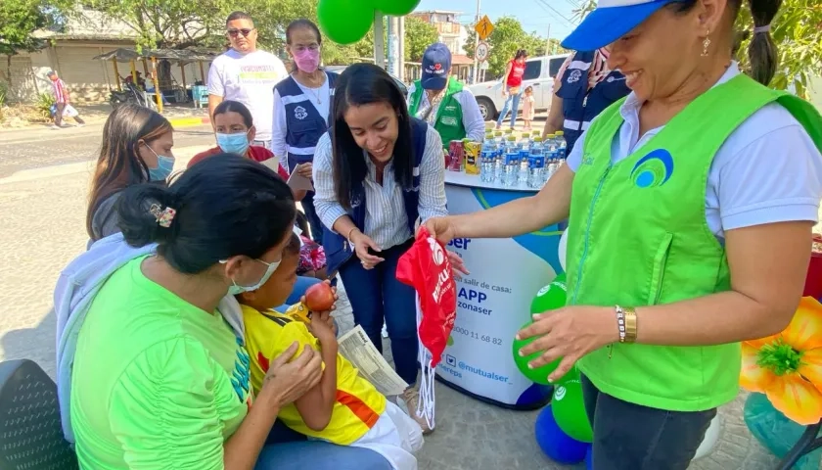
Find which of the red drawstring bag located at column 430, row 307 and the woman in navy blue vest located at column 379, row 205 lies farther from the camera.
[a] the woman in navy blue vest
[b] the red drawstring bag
a
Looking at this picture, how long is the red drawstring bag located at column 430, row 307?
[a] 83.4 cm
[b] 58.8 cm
b
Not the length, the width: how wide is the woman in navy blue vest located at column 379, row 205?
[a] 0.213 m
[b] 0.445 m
b
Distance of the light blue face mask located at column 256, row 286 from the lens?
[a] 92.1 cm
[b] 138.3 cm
b
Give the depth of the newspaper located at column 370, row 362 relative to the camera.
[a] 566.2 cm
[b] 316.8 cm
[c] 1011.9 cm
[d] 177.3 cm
d
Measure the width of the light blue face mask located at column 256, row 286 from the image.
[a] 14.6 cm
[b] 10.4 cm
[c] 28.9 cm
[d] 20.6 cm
a
